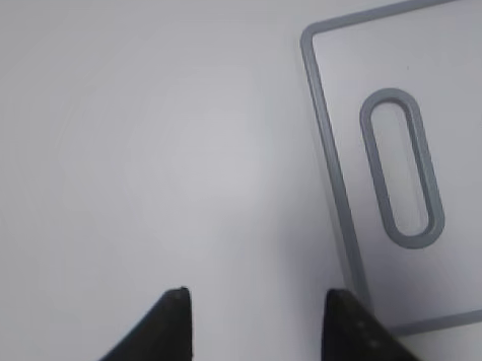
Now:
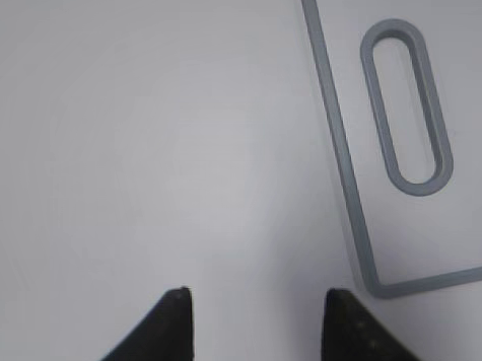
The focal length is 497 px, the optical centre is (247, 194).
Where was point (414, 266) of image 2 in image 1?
[407, 313]
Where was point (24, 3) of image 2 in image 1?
[46, 65]
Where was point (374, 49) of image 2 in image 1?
[373, 112]
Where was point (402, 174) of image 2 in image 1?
[397, 228]
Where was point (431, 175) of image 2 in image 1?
[424, 230]
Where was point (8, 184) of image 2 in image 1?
[36, 233]
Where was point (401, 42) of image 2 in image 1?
[398, 107]
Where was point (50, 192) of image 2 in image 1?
[74, 241]
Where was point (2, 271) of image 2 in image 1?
[32, 313]
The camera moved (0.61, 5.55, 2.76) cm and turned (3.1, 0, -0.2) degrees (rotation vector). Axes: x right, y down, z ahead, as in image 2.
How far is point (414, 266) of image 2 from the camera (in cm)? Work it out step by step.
In image 1: (407, 313)
Lens distortion: small
With the camera's turn undone = (407, 313) rotated by (-3.1, 0, 0.2) degrees = (409, 342)
Disparity in y = 342 − 266 = 76 px
Pixels from centre = 342 − 194 = 148 px
Depth = (focal length × move down − pixels from centre × move ahead) / disparity = (497 × 5.55 − 148 × 2.76) / 76 = (2758.35 − 408.48) / 76 = 2349.87 / 76 = 30.9 cm
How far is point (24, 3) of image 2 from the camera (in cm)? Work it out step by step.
In image 1: (46, 65)
Lens distortion: small
With the camera's turn undone = (46, 65) rotated by (-3.1, 0, 0.2) degrees = (49, 93)
Disparity in y = 93 − 3 = 90 px
Pixels from centre = 93 − 194 = -101 px
Depth = (focal length × move down − pixels from centre × move ahead) / disparity = (497 × 5.55 − (-101) × 2.76) / 90 = (2758.35 − (-278.76)) / 90 = 3037.11 / 90 = 33.7 cm
